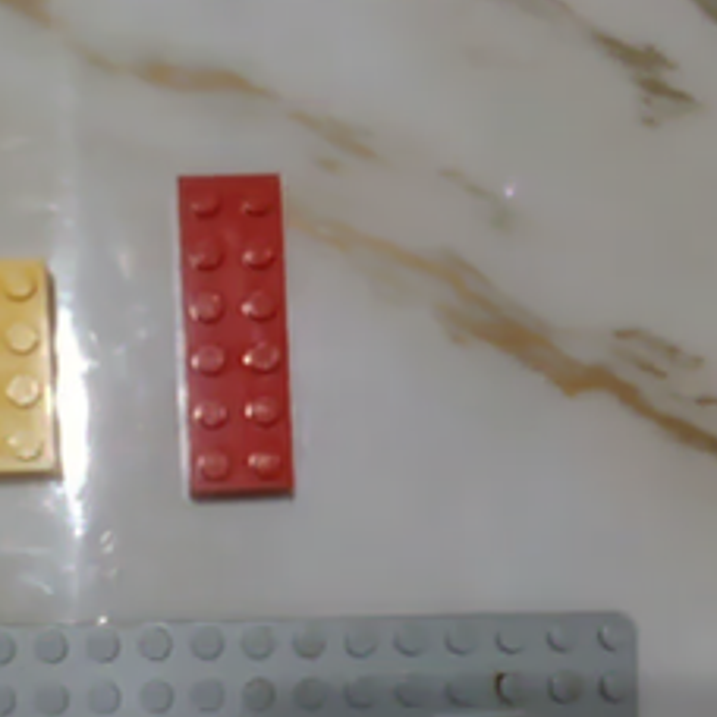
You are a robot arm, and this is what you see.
Q1. Suppose you stand behind the camera facing the same way. Which shoulder, right or left, is the red brick located at x=237, y=287 farther from? Answer in JSON.
A1. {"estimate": "right"}

Q2. Rotating the image by a full turn, which half holds the red brick located at x=237, y=287, right or left? Answer in JSON.
A2. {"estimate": "left"}

